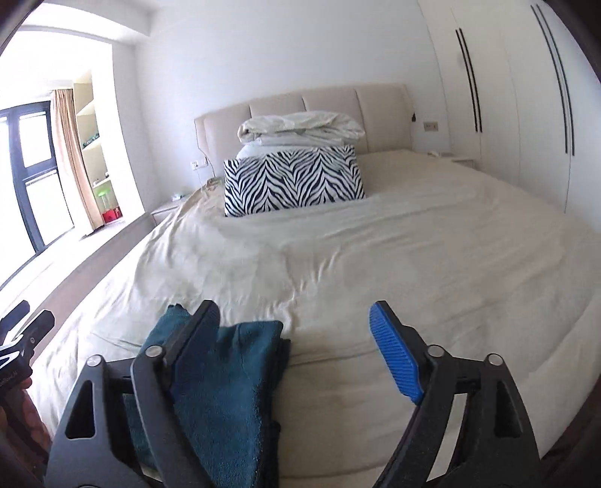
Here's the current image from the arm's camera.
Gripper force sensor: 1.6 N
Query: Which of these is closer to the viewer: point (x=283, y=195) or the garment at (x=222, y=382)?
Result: The garment at (x=222, y=382).
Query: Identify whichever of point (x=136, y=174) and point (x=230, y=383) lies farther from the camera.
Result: Point (x=136, y=174).
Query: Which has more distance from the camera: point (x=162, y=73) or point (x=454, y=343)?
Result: Point (x=162, y=73).
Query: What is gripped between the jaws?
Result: Nothing, the jaws are open
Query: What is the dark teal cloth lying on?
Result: It is lying on a bed with a cream cover.
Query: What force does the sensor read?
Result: 1.6 N
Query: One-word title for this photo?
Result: Bedroom
